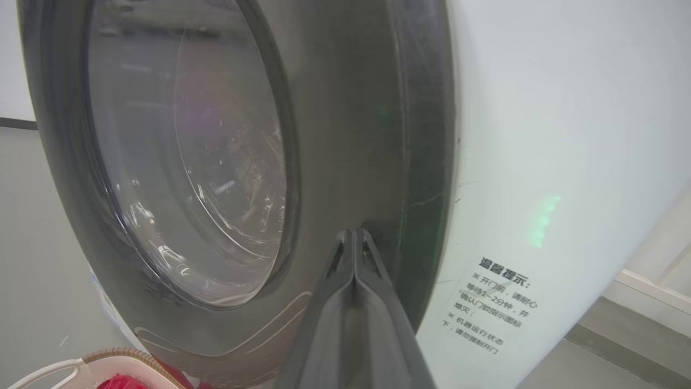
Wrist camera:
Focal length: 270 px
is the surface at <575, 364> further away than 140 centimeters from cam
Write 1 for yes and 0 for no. 0
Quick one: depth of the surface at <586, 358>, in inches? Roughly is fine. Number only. 26
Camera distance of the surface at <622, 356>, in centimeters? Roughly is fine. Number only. 69
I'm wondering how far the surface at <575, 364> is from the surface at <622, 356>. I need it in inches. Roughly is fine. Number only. 8
